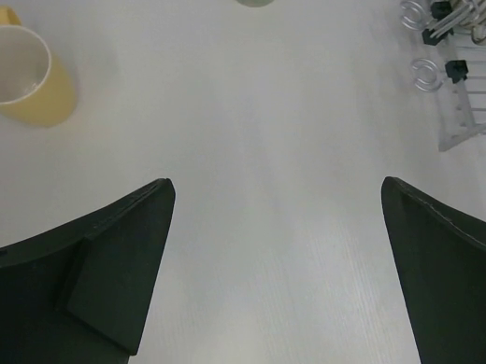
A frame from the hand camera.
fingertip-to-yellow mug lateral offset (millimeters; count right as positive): -293
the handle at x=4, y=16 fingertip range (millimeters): 365
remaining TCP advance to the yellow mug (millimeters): 234
